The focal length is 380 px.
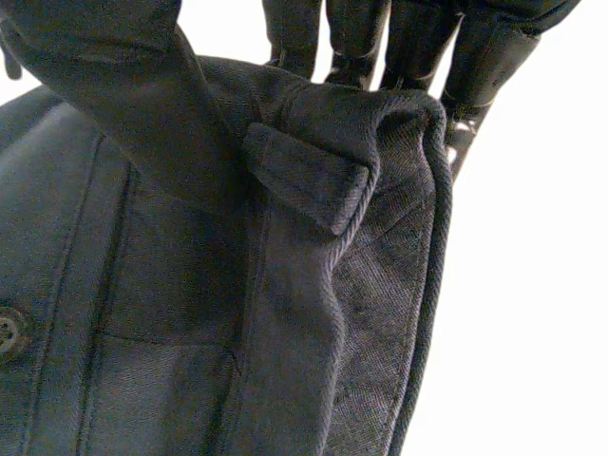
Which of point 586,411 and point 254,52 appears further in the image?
point 254,52

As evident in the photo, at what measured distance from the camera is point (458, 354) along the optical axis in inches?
23.80

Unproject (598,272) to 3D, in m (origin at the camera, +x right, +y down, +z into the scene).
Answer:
(0.444, 0.070, 0.551)

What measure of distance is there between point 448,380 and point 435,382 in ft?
0.070

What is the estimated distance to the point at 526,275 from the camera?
0.581m

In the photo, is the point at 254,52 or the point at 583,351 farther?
the point at 254,52

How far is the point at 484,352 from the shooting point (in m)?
0.593

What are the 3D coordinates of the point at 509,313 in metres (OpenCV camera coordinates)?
(0.329, 0.140, 0.585)

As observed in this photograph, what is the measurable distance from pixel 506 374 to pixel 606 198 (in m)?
0.307

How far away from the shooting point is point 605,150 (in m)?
0.553

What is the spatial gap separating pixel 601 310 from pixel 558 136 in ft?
0.881

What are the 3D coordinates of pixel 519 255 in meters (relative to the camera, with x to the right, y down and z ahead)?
(0.344, 0.048, 0.586)

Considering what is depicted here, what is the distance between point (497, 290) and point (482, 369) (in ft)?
0.421

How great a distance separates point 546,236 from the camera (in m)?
0.575

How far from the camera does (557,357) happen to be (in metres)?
0.561

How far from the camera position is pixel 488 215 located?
1.978 feet

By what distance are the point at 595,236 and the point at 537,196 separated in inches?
3.84

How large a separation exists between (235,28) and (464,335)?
0.731 meters

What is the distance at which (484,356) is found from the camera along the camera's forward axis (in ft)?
1.945

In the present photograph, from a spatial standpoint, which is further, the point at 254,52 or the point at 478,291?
the point at 254,52

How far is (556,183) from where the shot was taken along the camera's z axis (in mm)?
575
